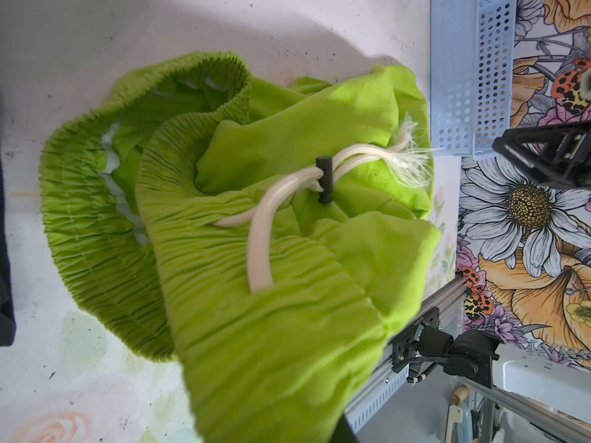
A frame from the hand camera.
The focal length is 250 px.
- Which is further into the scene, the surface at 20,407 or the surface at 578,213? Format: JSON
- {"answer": "surface at 578,213"}
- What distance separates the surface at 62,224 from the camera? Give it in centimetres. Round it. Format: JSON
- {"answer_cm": 17}
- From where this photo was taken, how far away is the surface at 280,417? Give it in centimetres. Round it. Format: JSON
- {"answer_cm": 7}
